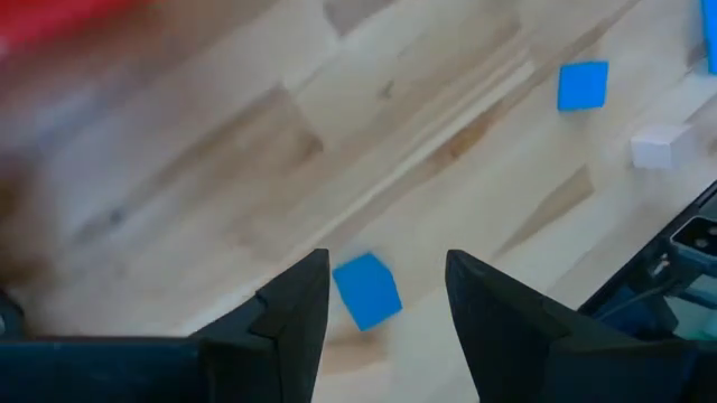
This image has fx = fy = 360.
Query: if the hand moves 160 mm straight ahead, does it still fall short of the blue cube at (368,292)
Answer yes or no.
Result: No.
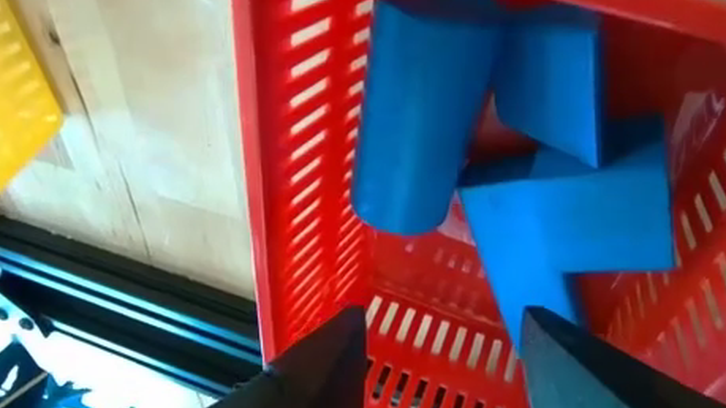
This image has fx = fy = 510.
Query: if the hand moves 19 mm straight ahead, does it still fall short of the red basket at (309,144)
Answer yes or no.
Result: Yes.
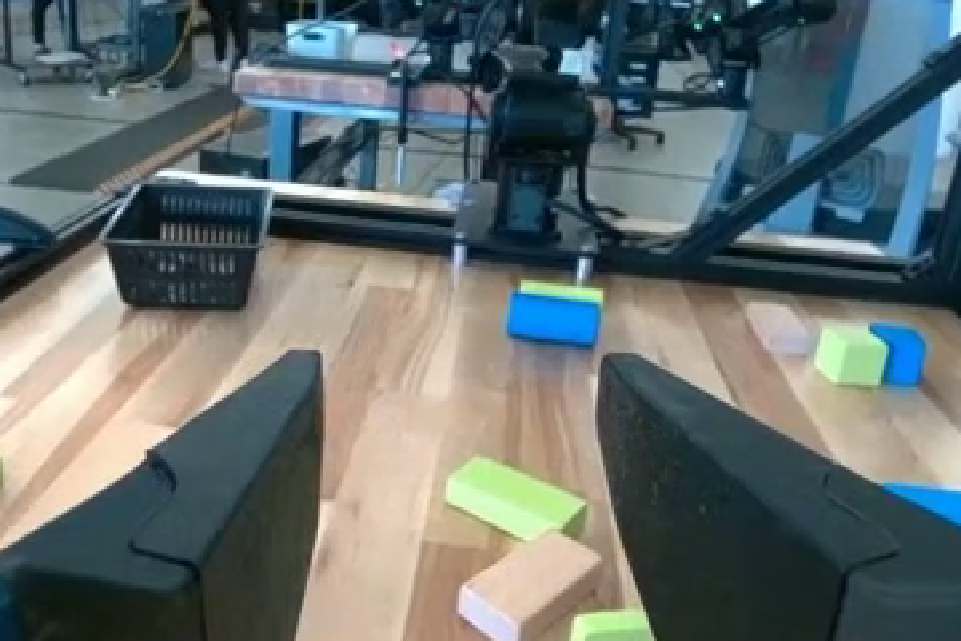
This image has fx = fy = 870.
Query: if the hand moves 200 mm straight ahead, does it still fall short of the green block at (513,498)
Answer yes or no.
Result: Yes.
